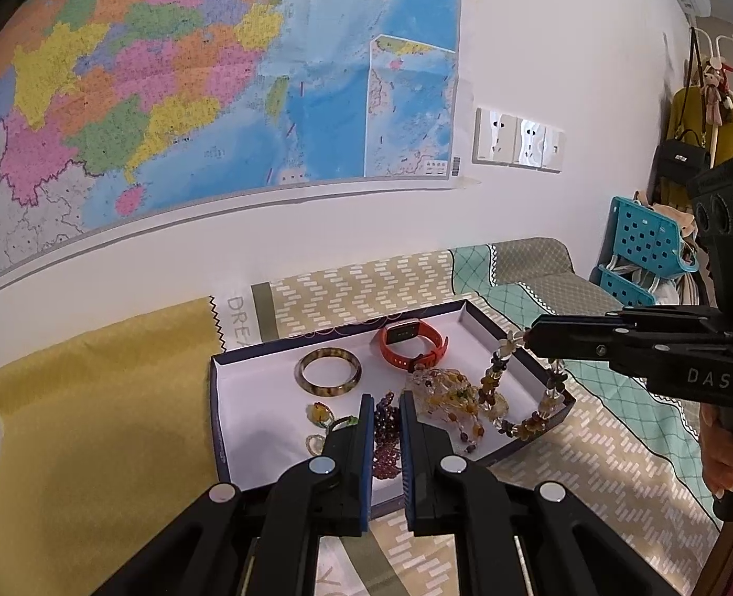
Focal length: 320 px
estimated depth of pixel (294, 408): 269 mm
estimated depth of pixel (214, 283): 355 mm
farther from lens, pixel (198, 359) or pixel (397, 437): pixel (198, 359)
